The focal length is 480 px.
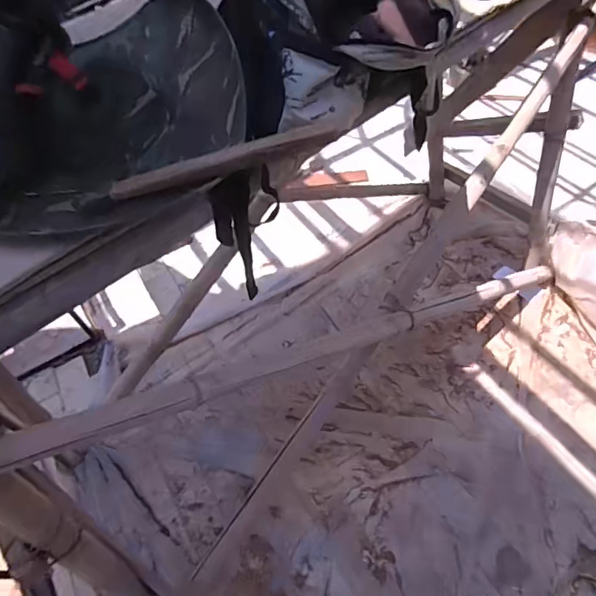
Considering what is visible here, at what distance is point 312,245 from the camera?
1918 millimetres

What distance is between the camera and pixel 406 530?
1266mm

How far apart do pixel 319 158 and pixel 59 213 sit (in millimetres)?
1704

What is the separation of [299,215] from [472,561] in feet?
4.421

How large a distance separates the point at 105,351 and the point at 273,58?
1306 millimetres

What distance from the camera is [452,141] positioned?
2.278 meters

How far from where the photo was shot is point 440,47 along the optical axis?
616 millimetres

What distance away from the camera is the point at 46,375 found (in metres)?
1.659

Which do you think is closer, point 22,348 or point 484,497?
point 484,497

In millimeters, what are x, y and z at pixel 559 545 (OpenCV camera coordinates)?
(680, 641, 1192)

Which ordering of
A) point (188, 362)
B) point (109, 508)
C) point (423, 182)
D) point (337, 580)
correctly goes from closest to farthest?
point (337, 580) → point (109, 508) → point (188, 362) → point (423, 182)

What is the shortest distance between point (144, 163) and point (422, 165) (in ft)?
5.342

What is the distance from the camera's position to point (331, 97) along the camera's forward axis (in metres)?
0.630

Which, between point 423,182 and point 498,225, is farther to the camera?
point 423,182

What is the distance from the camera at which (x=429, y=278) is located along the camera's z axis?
172.6 cm

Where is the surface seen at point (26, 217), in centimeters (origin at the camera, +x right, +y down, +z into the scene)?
(-31.9, -9.6, 59.8)

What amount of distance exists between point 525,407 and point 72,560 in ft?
4.036

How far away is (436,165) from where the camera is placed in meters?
1.822

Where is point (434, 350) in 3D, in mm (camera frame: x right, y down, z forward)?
(459, 174, 1560)

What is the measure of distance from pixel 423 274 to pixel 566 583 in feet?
3.332

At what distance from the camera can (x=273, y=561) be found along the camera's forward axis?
1257mm

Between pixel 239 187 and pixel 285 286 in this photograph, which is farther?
pixel 285 286

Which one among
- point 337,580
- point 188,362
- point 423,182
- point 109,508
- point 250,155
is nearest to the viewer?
point 250,155
